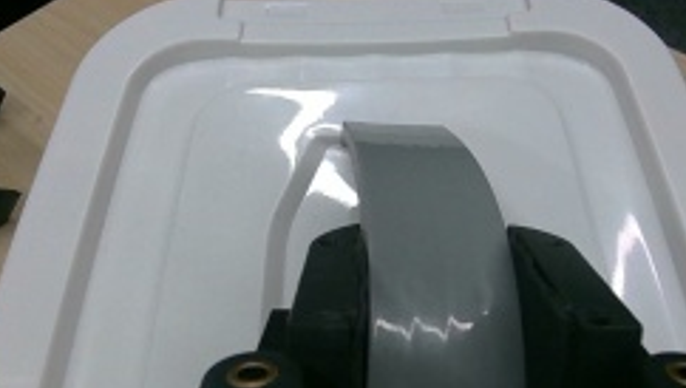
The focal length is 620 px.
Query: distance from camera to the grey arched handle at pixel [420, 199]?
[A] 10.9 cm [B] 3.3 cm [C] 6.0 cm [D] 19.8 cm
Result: A
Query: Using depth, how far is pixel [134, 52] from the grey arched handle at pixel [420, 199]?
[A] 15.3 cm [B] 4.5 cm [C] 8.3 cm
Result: A
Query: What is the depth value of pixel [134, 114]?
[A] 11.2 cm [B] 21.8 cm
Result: B
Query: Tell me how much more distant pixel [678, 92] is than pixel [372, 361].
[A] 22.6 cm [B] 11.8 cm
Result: B
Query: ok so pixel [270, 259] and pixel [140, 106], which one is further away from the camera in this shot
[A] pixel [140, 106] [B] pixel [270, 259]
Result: A
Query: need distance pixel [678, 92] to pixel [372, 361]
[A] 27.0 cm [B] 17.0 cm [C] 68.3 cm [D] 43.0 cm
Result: B
